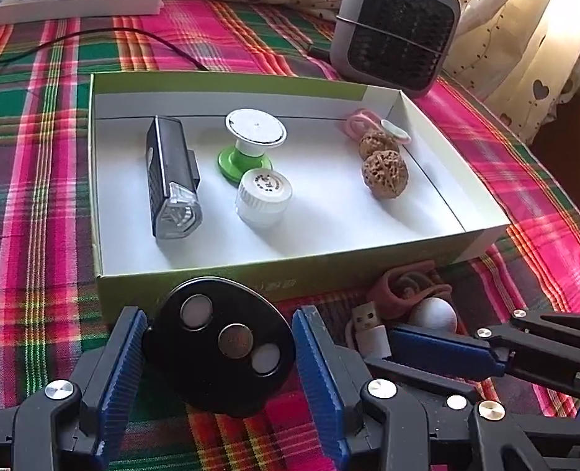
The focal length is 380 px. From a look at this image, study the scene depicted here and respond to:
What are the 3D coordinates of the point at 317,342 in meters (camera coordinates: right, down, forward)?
(0.008, 0.029, 0.101)

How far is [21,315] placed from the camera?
0.129 m

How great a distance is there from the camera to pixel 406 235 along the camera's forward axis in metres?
0.236

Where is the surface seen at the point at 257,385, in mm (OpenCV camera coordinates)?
(-9, 47, 113)

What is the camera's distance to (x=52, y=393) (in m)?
0.068

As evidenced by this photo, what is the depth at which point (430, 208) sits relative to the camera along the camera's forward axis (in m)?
0.263

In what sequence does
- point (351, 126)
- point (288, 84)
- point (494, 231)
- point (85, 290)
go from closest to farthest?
point (85, 290) < point (494, 231) < point (288, 84) < point (351, 126)

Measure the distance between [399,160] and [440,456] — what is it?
0.648 ft

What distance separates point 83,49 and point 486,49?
0.790 m

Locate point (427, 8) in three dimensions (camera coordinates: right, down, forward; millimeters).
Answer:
(142, -210, 303)

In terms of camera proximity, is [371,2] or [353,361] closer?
[353,361]

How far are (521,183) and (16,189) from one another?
0.447 m

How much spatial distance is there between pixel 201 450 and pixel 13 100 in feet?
0.830

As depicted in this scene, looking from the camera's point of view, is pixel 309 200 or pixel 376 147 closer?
pixel 309 200

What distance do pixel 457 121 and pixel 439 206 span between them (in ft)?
0.635

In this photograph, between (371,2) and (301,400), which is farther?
(371,2)

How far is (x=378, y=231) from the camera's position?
229 millimetres

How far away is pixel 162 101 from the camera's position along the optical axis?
227 mm

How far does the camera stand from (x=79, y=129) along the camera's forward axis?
20.5 centimetres

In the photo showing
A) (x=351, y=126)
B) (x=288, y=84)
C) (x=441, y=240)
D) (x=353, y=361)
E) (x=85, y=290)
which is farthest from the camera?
(x=351, y=126)

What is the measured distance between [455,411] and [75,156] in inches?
8.54

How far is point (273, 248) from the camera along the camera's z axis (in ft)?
0.637

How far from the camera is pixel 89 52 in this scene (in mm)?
271
